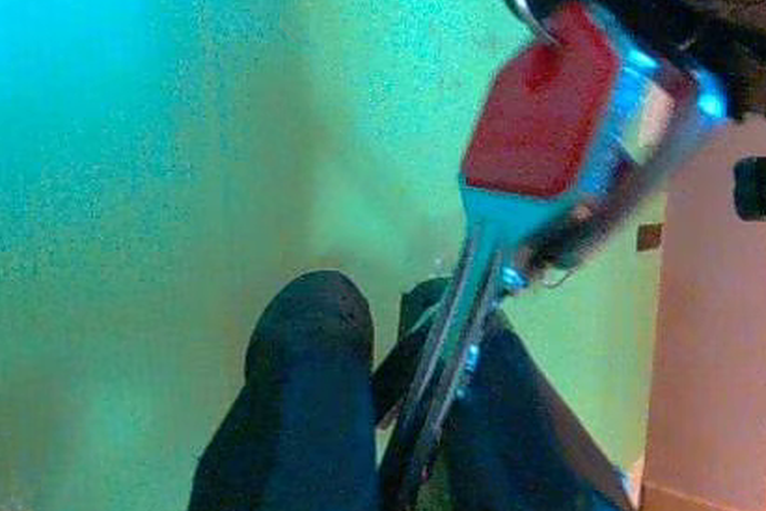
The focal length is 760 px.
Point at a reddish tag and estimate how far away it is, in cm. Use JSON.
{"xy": [552, 94], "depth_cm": 7.6}
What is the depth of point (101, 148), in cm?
16.6
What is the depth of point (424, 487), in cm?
7.3
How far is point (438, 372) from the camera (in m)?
0.072
